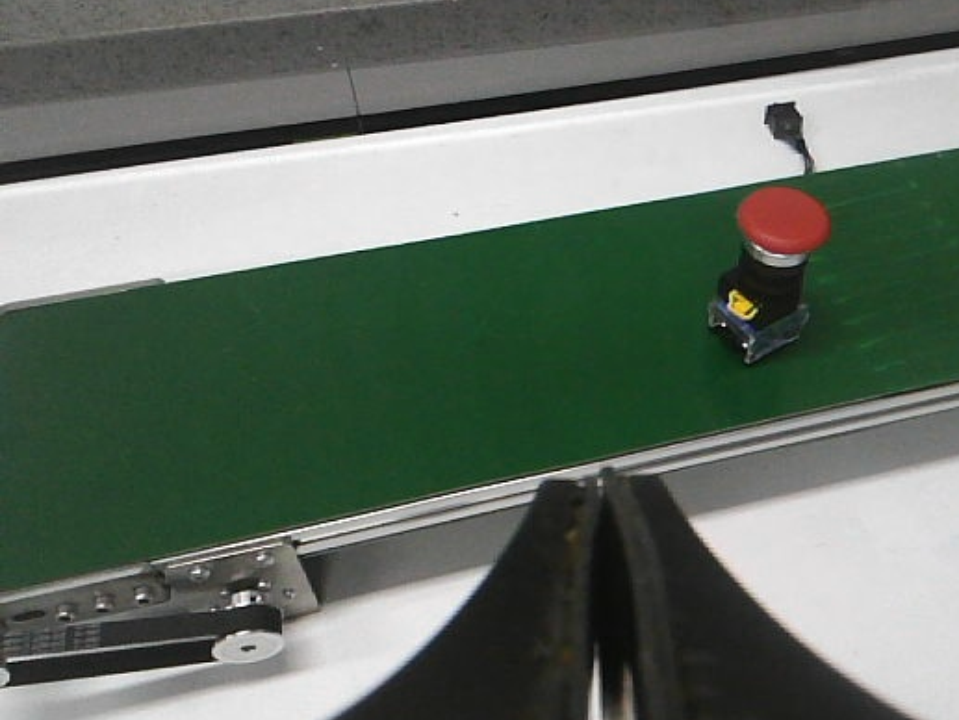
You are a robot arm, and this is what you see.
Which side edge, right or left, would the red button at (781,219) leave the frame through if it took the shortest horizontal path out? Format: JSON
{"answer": "right"}

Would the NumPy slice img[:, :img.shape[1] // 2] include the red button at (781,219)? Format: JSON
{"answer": "no"}

